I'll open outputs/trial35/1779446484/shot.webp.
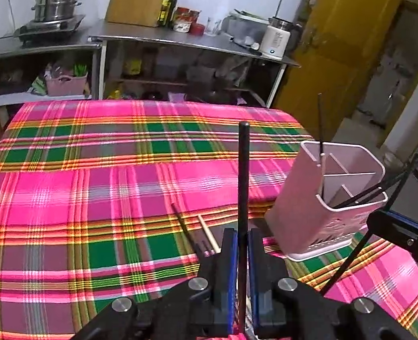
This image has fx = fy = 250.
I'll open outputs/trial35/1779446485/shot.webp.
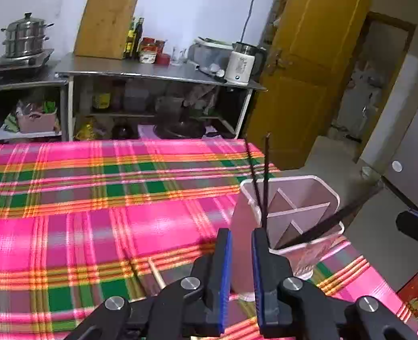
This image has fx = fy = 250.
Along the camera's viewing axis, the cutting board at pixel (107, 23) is 3.9 feet out.
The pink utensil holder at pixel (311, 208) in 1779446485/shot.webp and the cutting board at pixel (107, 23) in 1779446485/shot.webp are 4.9 feet apart.
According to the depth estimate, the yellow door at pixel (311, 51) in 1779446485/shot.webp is 4.9 feet from the camera.
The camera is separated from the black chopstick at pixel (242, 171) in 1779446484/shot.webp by 0.4 feet.
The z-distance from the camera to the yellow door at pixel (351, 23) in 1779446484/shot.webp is 4.2 feet.
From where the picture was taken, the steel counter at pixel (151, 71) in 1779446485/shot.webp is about 3.9 feet away.
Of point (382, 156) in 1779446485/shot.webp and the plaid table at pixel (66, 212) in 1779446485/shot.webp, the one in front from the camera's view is the plaid table at pixel (66, 212) in 1779446485/shot.webp.
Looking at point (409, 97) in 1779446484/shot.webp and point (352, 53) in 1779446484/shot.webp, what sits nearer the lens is point (352, 53) in 1779446484/shot.webp.
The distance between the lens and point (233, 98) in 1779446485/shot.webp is 5.6 feet.
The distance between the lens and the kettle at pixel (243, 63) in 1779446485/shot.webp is 4.2 feet.
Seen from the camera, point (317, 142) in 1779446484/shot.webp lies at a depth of 1.0 feet.
